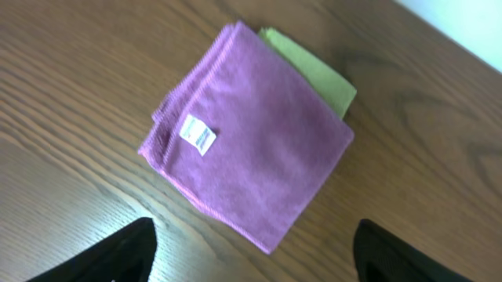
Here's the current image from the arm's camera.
Q1. how far is the white tag at column 196, row 132 off the gripper centerline, left or right in cm? Round it.
A1. left by 5

Q2. hmm, the green cloth at column 328, row 82... left of my hand or right?
A2. right

Q3. So how far away from us is the white tag at column 196, row 132 in this picture in cm? Round it. Number only.
A3. 22

Q4. Suppose you drive the end effector forward by 40cm. Would you still come up short of the green cloth at column 328, row 82? Yes or no?
A4. No

Q5. Which vertical adjustment, up or down in the camera picture, aims the jaws straight at the green cloth at column 328, row 82?
A5. up

